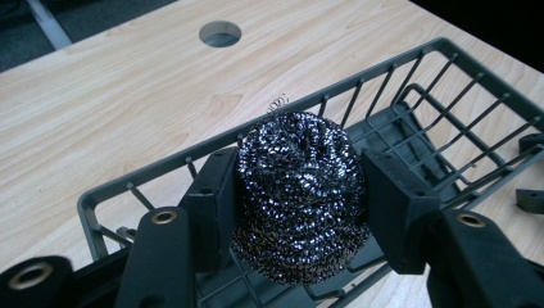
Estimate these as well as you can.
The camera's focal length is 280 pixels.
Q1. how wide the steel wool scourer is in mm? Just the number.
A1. 42

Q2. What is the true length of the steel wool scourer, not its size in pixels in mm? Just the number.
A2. 62

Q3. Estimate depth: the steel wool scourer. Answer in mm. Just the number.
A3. 87

